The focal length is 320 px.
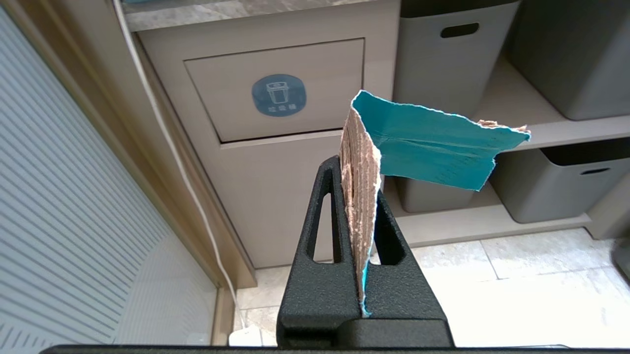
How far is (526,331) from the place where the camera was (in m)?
0.918

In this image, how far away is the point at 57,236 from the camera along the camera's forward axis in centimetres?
41.7

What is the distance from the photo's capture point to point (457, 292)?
1007mm

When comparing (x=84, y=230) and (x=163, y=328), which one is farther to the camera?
(x=163, y=328)

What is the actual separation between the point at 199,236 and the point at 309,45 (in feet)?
1.748

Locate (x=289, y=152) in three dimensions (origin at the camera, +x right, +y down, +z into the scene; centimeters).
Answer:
(-5.4, -6.2, 71.4)

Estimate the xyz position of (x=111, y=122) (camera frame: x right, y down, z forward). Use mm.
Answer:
(-324, -93, 521)

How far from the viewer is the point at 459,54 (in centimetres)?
68.8

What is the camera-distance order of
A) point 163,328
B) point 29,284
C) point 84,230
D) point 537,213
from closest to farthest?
1. point 29,284
2. point 84,230
3. point 163,328
4. point 537,213

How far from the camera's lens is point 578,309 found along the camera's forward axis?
3.094ft

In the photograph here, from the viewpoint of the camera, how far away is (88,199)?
480 millimetres

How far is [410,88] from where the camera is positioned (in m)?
0.741

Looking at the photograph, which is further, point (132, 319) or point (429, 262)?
point (429, 262)

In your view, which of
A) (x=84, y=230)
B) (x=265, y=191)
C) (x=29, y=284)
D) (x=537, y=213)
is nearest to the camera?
(x=29, y=284)

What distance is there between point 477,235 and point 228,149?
2.848 feet

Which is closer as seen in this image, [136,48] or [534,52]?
[136,48]

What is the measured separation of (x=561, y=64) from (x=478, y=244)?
0.586 meters

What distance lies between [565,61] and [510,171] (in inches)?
15.01

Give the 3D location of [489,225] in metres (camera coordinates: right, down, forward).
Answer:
(0.594, 0.153, 1.102)

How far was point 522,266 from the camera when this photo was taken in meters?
1.038

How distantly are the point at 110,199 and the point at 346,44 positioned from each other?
462 mm

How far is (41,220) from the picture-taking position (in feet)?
1.303

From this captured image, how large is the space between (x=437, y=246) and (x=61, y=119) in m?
1.062
